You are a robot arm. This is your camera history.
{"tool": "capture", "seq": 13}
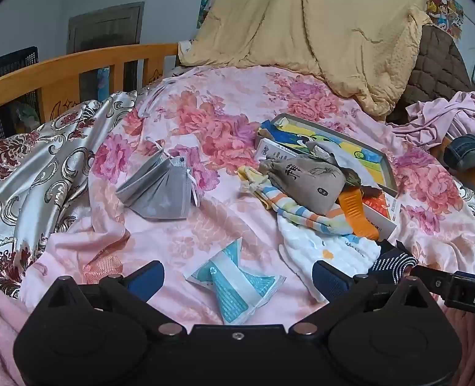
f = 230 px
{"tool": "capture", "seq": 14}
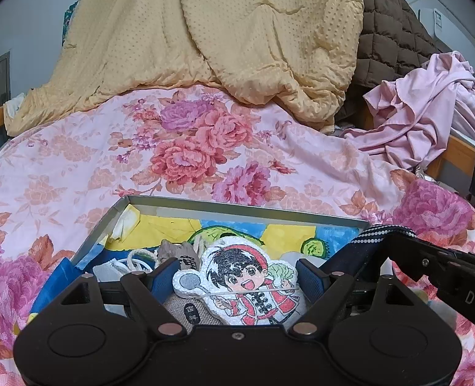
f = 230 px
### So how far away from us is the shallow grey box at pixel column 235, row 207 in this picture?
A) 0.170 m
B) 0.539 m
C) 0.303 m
C

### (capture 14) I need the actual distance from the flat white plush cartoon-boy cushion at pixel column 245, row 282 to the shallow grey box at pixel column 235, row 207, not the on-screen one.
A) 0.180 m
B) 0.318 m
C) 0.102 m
A

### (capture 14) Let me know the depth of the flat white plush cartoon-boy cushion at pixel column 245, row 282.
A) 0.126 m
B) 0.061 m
A

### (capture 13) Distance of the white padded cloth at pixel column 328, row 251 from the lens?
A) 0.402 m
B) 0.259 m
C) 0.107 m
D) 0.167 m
B

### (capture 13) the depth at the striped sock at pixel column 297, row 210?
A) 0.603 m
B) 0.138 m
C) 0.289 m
C

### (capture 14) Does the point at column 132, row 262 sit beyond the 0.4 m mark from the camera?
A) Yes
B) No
B

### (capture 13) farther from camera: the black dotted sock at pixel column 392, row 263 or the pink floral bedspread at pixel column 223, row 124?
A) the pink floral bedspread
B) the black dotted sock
A

